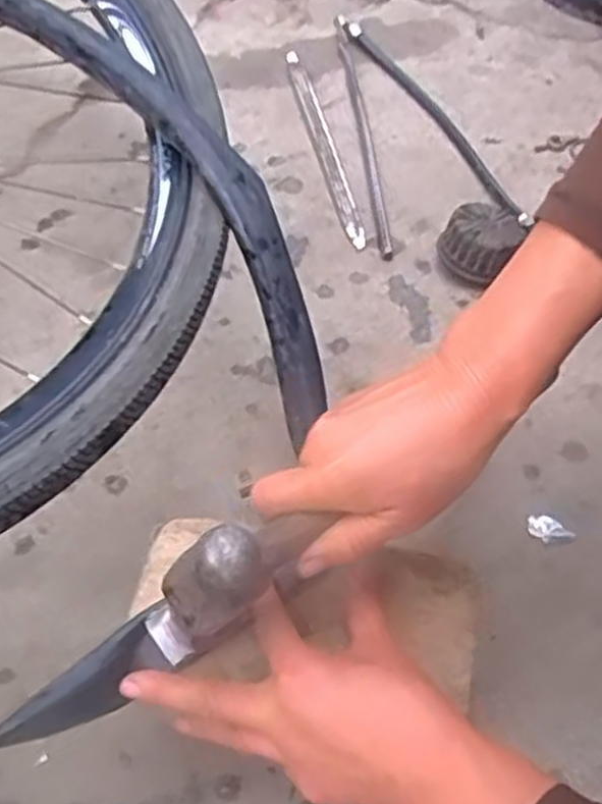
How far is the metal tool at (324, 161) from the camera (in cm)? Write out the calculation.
Edge pixels: (289, 50), (361, 250)
True size across the view ≈ 21.0 cm
Size in the image = √((361 - 289)² + (250 - 50)²) = 213 px
Focal length ≈ 820 px
Distance = focal length · true size / size in the image = 820 · 21.0 / 213 = 80.8 cm
